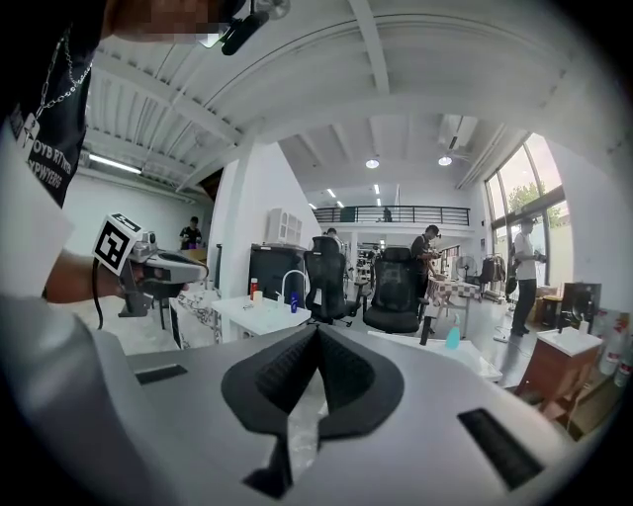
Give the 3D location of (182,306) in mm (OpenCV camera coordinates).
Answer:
(-1257, 511, 1061)

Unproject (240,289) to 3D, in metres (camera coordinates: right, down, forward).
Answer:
(-0.842, 0.407, 1.509)

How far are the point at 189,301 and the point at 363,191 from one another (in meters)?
8.006

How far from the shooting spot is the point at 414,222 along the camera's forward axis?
5551 millimetres

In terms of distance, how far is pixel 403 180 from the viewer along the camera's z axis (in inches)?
227.96

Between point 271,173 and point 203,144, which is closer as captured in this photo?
point 203,144

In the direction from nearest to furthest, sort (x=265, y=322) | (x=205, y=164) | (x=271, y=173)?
1. (x=265, y=322)
2. (x=205, y=164)
3. (x=271, y=173)

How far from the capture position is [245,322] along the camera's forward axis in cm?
90.0

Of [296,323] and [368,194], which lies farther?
[368,194]

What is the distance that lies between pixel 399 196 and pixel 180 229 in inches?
327.66

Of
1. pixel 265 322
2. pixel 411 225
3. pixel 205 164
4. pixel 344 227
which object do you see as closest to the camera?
pixel 265 322

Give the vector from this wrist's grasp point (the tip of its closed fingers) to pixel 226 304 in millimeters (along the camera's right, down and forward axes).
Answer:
(-773, 398, 1011)

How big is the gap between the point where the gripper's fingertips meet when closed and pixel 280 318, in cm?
108.9

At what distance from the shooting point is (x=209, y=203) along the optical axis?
396.7 cm

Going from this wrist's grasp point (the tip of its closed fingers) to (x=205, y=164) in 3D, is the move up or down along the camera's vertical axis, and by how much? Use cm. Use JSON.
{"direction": "up", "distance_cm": 158.7}

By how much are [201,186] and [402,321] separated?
447.3 centimetres

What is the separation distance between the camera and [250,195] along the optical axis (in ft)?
5.029

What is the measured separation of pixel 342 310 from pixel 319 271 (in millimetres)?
445

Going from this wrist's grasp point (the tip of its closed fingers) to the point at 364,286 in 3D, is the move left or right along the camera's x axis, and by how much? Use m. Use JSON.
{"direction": "right", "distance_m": 0.506}

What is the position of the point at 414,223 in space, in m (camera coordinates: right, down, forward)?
(4.063, -1.183, 5.545)

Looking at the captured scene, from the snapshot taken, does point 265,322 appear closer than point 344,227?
Yes

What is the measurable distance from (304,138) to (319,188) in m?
2.542

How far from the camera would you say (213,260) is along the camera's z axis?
1.988 metres

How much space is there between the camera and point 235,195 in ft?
4.783

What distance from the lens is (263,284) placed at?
5.152ft

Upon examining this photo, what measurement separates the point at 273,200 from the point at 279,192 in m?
0.304

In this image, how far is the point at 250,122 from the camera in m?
1.520
